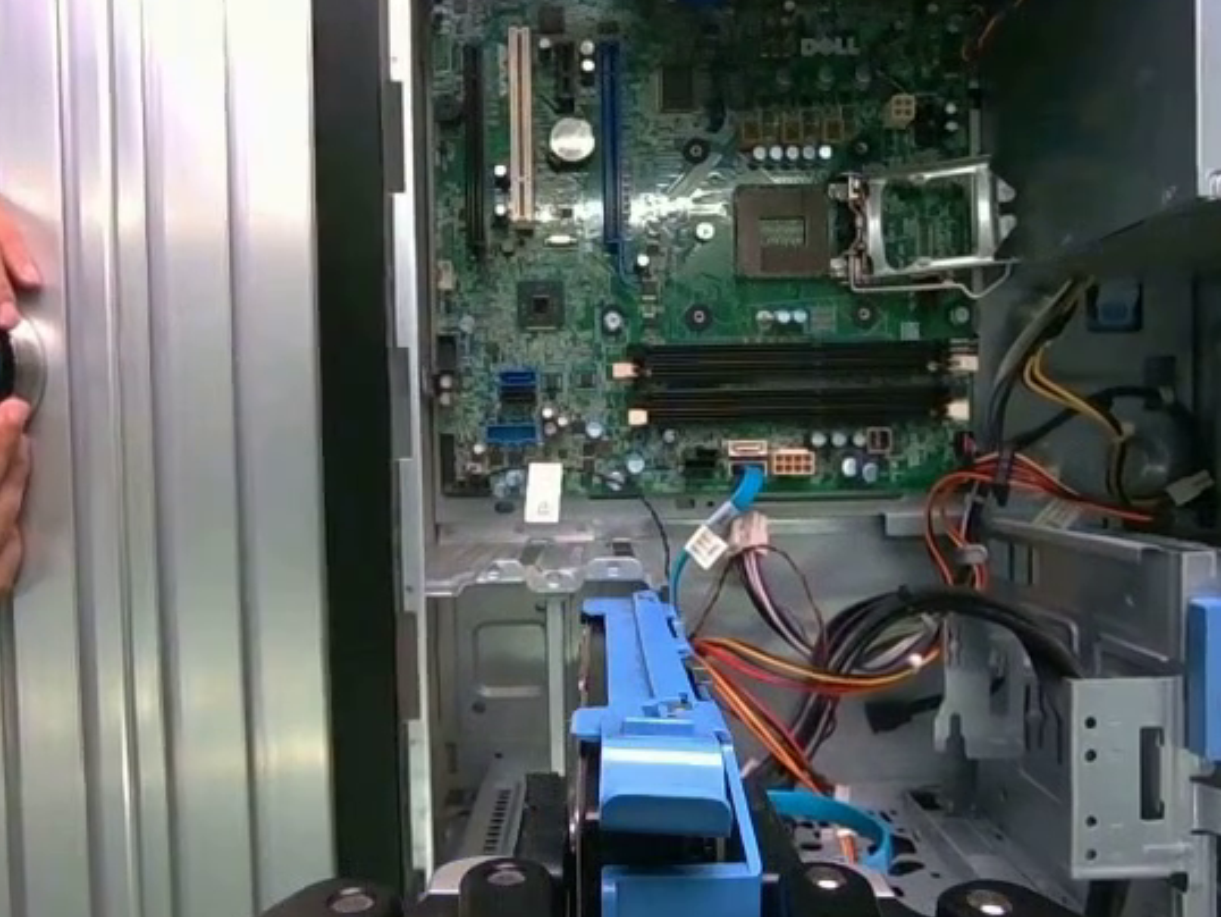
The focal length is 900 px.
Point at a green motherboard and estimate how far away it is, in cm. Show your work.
Pixel: (652, 330)
Edge pixels: (702, 7), (702, 493)
Size in pixels = 493 - 7 = 486 px
Actual size ≈ 22.0 cm
Distance = focal length · actual size / size in pixels = 900 · 22.0 / 486 = 40.7 cm
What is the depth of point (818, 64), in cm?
40.4
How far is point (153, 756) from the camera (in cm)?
43.2
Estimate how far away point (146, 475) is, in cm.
42.9
